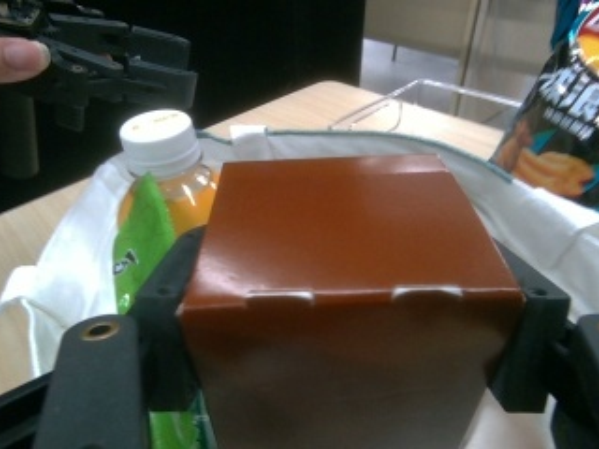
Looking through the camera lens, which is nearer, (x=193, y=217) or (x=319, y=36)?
(x=193, y=217)

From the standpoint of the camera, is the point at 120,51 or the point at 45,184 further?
the point at 45,184

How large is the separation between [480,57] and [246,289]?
175.7 centimetres

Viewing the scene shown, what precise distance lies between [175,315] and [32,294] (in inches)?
5.62

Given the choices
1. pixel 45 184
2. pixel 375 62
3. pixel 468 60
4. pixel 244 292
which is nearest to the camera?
pixel 244 292

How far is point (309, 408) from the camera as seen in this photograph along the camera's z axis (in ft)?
0.27

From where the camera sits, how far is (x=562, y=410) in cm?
6.9

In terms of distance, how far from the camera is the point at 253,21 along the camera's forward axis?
1.35 meters

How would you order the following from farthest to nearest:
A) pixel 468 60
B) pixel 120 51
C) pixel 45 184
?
pixel 468 60 → pixel 45 184 → pixel 120 51

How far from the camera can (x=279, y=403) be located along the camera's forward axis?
80 mm

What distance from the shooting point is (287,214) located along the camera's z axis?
8.7 cm

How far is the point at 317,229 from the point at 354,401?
3.5 centimetres

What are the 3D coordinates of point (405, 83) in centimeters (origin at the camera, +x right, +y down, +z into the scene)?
(59.4, -79.6, 230.0)

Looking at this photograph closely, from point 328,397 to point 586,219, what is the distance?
119 millimetres

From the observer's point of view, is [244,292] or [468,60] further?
[468,60]

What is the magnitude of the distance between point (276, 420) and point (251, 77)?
4.868 feet

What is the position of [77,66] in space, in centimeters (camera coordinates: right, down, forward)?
(-11.9, -8.5, 21.4)

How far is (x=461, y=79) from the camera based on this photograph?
1638 mm

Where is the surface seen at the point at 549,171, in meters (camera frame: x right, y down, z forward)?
(0.176, -0.038, 0.288)

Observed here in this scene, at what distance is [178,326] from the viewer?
0.07 m

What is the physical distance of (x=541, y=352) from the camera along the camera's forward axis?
0.07 m

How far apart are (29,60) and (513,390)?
241mm

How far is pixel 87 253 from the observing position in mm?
222
